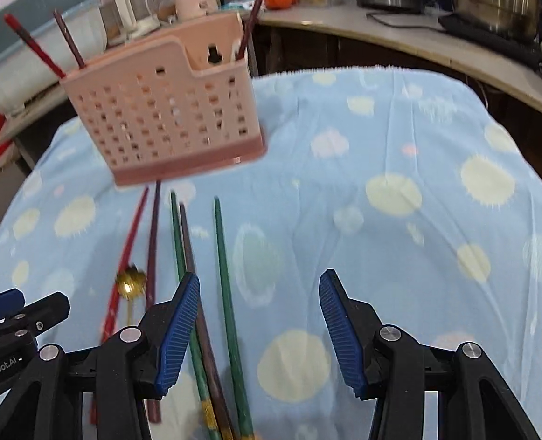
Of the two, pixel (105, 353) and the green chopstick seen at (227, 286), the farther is the green chopstick seen at (227, 286).
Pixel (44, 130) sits 539mm from the camera.
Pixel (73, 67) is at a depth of 555mm.
